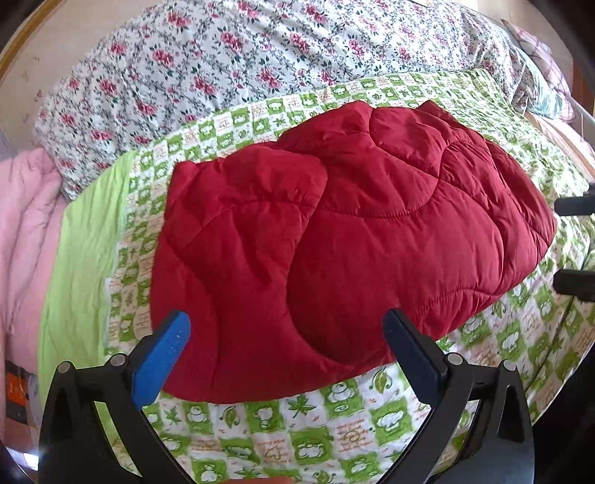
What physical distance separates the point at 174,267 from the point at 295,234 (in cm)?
12.5

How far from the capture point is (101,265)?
0.353 m

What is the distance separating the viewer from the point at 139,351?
69 millimetres

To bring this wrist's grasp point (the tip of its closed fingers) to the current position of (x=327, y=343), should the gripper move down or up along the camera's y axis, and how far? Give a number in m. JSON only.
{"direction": "down", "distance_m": 0.035}

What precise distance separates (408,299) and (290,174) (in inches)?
6.17

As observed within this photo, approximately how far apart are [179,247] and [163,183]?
28.3 cm

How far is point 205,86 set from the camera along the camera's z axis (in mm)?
391

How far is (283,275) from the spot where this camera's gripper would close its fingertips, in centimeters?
4.3

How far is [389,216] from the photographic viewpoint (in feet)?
0.556

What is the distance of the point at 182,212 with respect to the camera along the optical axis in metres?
0.245

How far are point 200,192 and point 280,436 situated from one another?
283 millimetres

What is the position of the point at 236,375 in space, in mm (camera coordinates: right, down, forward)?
(-39, 102, 154)

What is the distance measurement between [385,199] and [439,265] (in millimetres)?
70

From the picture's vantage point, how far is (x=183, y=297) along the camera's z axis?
0.617 ft

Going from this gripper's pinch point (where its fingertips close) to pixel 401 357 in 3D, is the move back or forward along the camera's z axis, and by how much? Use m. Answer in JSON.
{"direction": "back", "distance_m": 0.048}

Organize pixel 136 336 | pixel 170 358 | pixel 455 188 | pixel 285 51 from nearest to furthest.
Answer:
pixel 170 358 → pixel 455 188 → pixel 136 336 → pixel 285 51

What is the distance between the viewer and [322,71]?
431mm

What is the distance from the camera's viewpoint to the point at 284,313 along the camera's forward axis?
0.525 ft

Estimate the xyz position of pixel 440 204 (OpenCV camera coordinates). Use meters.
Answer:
(0.132, -0.034, 0.163)

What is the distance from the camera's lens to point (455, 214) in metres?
0.156

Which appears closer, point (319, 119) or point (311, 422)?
point (311, 422)

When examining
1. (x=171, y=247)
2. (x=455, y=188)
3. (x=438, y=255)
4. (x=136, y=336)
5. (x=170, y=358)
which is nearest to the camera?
(x=170, y=358)

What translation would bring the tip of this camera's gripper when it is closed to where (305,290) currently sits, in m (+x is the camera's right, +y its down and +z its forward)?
(0.013, -0.001, 0.032)

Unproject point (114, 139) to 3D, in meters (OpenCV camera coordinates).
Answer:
(-0.427, -0.257, 0.406)

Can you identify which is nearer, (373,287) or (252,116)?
(373,287)

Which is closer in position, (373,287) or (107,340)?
(373,287)

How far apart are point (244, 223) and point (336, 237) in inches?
3.31
